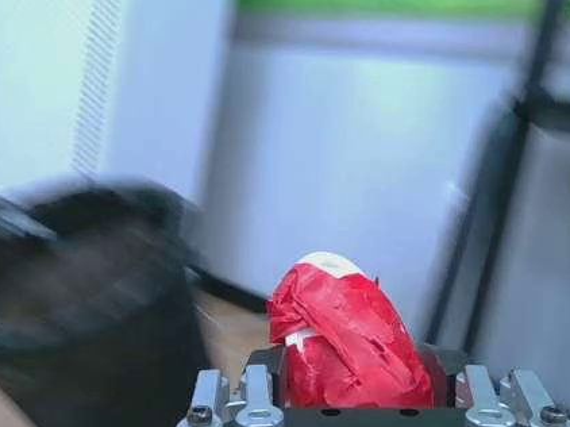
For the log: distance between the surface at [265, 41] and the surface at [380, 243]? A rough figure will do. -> about 61 cm
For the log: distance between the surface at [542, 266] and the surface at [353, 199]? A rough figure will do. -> about 44 cm
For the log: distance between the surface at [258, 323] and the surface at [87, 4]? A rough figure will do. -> about 79 cm
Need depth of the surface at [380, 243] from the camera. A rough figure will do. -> about 118 cm
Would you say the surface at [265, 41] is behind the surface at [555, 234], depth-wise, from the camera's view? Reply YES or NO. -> YES
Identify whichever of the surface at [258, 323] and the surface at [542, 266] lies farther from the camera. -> the surface at [258, 323]
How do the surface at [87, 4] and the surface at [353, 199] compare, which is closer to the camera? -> the surface at [87, 4]
